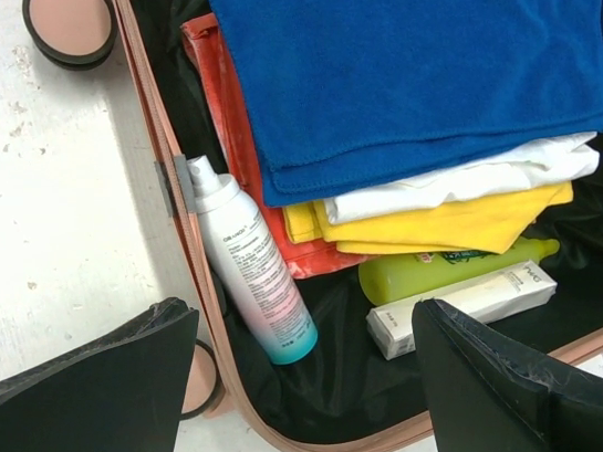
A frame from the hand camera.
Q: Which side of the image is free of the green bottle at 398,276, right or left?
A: left
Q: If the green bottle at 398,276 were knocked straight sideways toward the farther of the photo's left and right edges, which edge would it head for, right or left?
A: left
